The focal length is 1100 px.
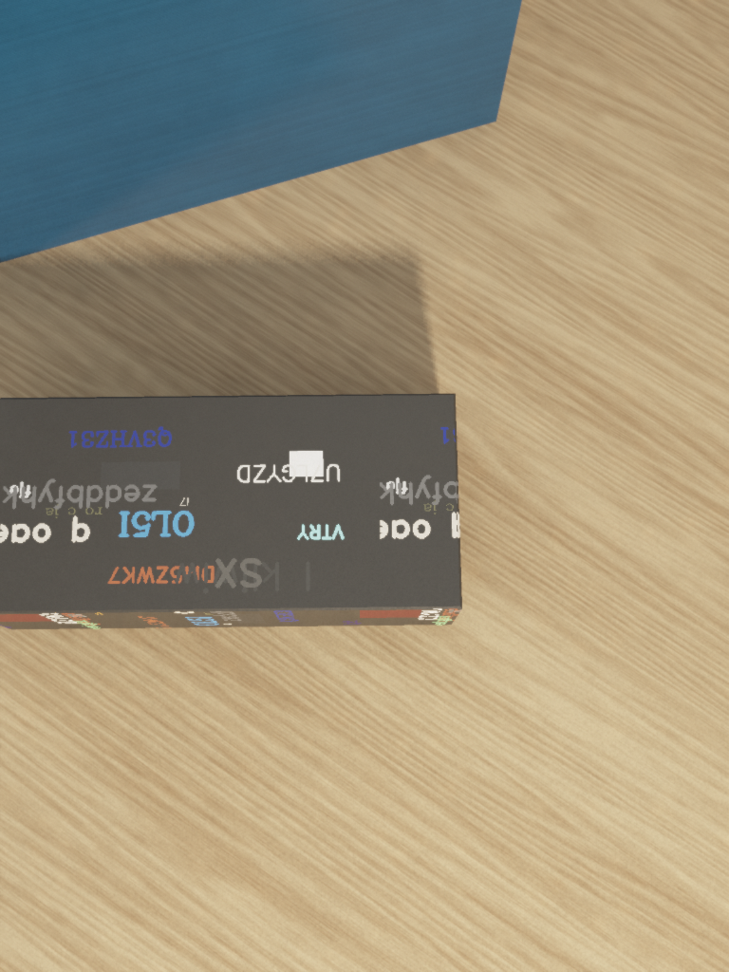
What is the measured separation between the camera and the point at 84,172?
1.369 ft

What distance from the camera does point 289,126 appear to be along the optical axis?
431mm

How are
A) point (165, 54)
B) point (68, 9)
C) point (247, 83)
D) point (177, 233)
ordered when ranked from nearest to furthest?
point (68, 9) < point (165, 54) < point (247, 83) < point (177, 233)

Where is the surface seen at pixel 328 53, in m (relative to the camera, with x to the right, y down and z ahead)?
(-0.013, -0.155, 0.395)

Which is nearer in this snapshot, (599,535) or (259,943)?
(259,943)

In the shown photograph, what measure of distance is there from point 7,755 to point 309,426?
0.169 metres

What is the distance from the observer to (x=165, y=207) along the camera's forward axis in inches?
18.09

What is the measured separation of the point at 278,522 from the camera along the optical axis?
38.4 centimetres

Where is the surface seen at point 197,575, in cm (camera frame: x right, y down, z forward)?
(-5.8, 3.1, 37.9)

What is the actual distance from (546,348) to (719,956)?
0.785 ft

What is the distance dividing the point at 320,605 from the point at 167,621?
63 millimetres

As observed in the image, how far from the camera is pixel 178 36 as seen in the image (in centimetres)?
36.1

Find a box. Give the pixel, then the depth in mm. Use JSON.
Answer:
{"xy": [229, 512], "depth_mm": 385}

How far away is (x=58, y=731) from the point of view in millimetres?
415

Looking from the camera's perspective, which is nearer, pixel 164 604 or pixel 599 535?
pixel 164 604

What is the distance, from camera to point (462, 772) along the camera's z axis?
41.2 cm

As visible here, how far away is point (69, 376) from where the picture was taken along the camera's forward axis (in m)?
0.449

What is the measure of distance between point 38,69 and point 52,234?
0.105 m
